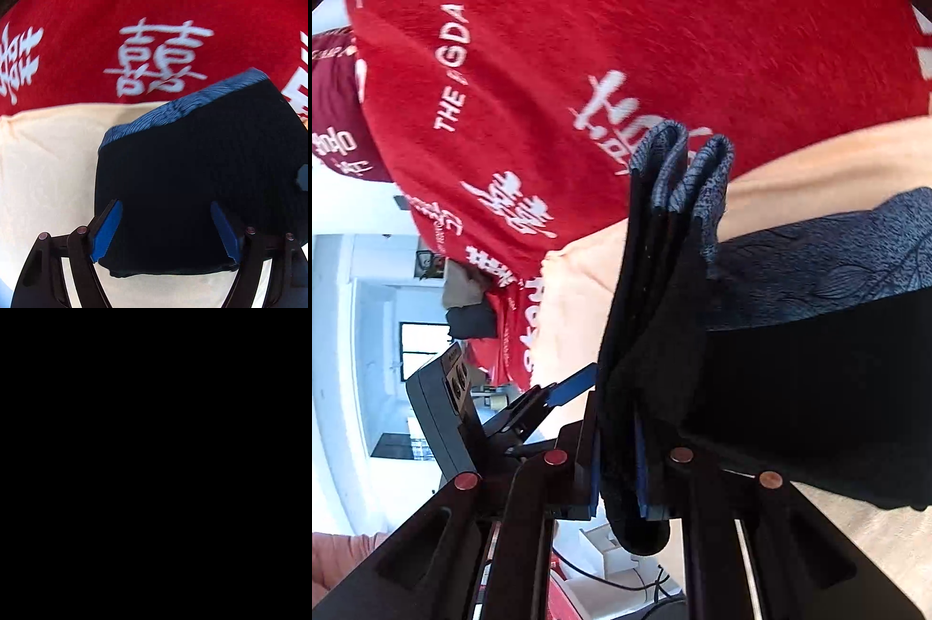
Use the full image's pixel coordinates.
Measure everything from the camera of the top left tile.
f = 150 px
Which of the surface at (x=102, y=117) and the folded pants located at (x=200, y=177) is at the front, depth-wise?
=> the folded pants located at (x=200, y=177)
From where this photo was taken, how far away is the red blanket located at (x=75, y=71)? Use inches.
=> 7.2 in
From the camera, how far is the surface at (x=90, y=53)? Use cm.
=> 16.8 cm
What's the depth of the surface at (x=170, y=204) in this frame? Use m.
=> 0.116 m
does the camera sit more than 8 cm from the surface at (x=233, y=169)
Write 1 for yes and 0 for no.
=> 1
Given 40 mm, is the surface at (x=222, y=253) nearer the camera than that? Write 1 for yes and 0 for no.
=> 0
